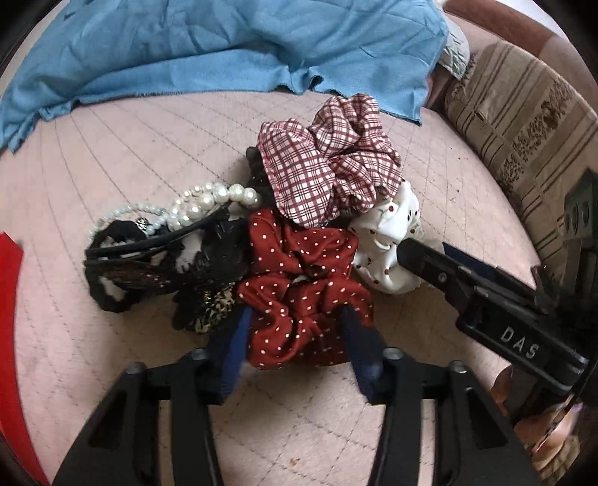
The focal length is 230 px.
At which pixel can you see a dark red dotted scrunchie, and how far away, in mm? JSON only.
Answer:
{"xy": [303, 295], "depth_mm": 116}

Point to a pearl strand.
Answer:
(202, 204)

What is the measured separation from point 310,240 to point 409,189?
0.236ft

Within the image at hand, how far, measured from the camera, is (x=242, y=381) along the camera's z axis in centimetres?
11.1

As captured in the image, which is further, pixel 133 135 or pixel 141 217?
pixel 133 135

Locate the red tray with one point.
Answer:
(9, 299)

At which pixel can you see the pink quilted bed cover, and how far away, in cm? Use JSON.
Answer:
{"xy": [131, 157], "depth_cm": 16.2}

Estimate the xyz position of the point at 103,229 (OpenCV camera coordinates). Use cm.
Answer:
(-12.4, -1.4, 10.9)

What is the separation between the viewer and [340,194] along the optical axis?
0.12 m

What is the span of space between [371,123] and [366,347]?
115 mm

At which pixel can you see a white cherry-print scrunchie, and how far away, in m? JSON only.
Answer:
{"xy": [389, 239], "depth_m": 0.123}

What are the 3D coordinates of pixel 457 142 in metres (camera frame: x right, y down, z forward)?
(0.337, -0.228, 0.355)

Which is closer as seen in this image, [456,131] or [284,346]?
[284,346]

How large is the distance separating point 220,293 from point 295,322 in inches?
1.60

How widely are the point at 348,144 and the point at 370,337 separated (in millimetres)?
98

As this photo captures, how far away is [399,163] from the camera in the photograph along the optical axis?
122 mm

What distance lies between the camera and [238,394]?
0.11 metres

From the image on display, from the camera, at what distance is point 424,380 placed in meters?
0.06

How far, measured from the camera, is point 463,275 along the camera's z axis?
0.10 metres

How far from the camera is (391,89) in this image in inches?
12.47

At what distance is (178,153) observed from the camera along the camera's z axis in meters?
0.17

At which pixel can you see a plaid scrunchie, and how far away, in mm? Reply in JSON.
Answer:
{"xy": [329, 165], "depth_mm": 116}
